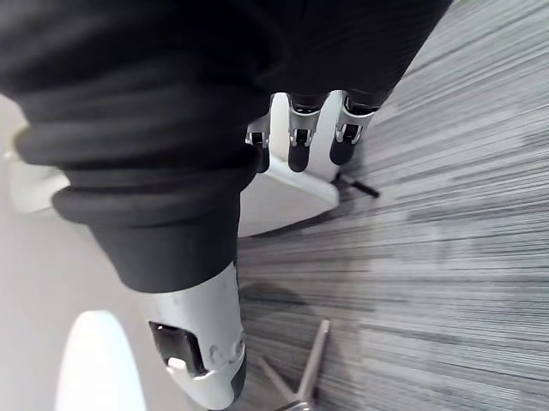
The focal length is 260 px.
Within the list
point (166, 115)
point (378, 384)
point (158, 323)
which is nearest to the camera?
point (166, 115)

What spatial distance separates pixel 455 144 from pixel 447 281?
32.8 cm

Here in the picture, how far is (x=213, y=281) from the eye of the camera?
71 mm

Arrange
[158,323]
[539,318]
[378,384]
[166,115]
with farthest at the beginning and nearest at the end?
1. [378,384]
2. [539,318]
3. [158,323]
4. [166,115]

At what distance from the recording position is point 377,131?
78.7 centimetres

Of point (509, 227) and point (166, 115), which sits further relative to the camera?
point (509, 227)

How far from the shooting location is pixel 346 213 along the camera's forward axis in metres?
0.829

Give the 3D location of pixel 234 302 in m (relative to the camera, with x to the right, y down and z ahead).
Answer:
(-0.010, 0.027, 0.081)

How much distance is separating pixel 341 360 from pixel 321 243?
0.354m

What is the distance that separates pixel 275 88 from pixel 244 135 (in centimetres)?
2.3

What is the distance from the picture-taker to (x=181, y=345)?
2.87 inches

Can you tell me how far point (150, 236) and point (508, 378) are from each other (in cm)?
72.9

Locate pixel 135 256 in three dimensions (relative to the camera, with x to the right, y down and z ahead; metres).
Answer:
(-0.032, 0.010, 0.063)

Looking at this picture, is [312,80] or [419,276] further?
[419,276]

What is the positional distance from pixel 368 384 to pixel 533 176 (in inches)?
24.41

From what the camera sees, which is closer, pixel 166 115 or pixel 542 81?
pixel 166 115

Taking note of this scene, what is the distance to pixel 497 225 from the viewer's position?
0.547 metres

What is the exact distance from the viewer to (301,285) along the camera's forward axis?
92.6 cm

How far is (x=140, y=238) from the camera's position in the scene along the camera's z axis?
61 mm

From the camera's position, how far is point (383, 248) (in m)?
0.721

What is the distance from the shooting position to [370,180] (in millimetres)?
785

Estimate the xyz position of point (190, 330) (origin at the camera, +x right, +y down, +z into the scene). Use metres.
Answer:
(-0.021, 0.032, 0.072)

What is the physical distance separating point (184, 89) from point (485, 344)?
2.389ft
